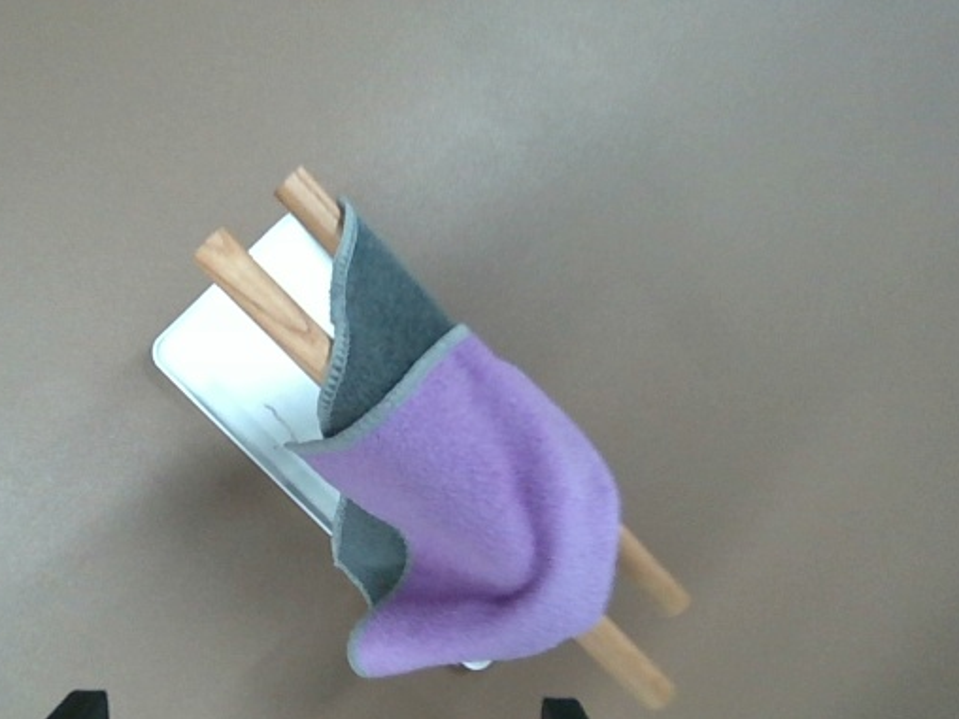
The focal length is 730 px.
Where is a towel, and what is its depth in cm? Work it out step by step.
Pixel: (476, 516)
Endpoints: (401, 267), (505, 657)
Size in pixels = sqrt((505 - 401)^2 + (657 - 267)^2) = 404 px
Actual size: about 15.0 cm
Distance from the camera = focal length * actual size / size in pixels = 730 * 15.0 / 404 = 27.1 cm
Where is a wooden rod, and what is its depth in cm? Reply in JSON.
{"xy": [301, 191], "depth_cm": 26.3}
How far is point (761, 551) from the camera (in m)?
0.450
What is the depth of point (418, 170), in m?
0.383
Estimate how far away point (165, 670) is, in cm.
36.1
